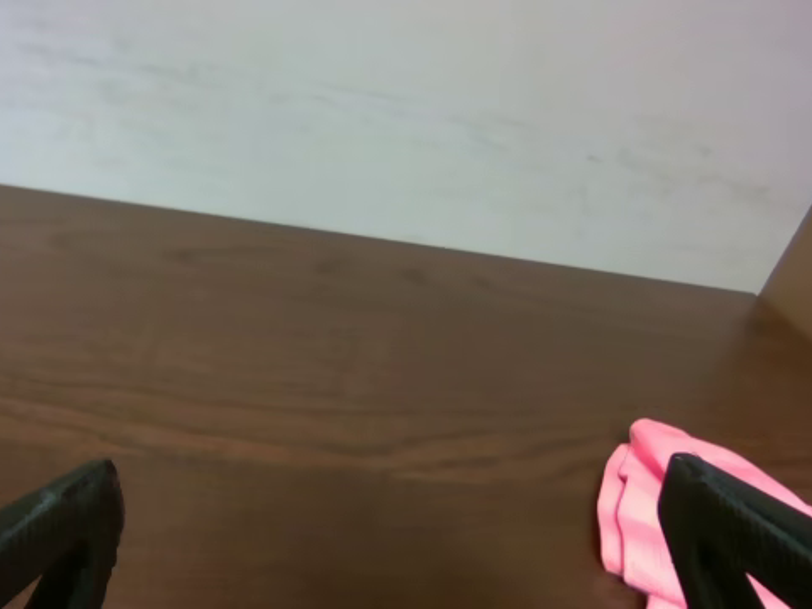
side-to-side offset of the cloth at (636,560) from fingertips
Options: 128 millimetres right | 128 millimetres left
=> 128 millimetres right
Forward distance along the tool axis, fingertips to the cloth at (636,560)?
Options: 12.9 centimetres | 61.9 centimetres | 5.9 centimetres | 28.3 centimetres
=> 12.9 centimetres
